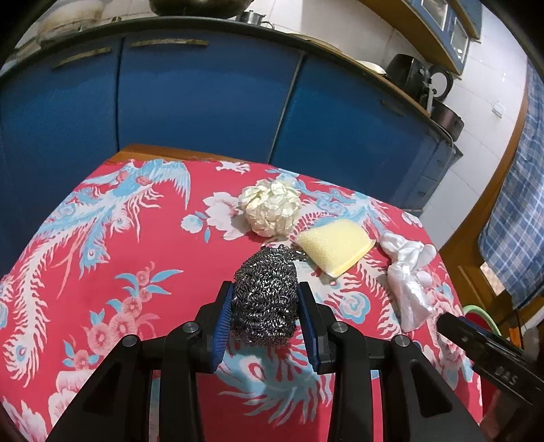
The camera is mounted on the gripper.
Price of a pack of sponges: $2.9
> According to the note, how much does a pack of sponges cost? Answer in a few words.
$2.9
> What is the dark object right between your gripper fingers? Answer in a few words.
A dark, crumpled ball
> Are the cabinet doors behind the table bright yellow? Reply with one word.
No
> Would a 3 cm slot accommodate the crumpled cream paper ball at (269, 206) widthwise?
No
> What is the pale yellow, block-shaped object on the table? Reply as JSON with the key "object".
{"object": "sponge"}
